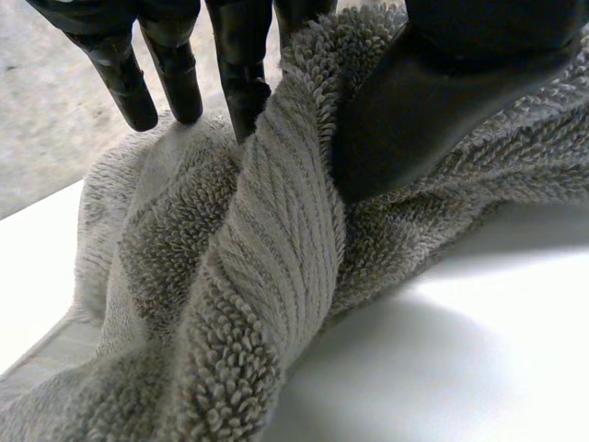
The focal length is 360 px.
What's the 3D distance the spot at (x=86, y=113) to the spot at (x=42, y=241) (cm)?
It comes to 25.5 cm.
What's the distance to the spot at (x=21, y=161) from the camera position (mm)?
Its depth is about 497 mm.
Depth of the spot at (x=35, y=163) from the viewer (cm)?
It's about 50.9 cm away.
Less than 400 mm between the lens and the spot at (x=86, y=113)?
no
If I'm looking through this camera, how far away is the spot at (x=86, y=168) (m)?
0.560 m or so.
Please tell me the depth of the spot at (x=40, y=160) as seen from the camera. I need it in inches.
Approximately 20.2 in.
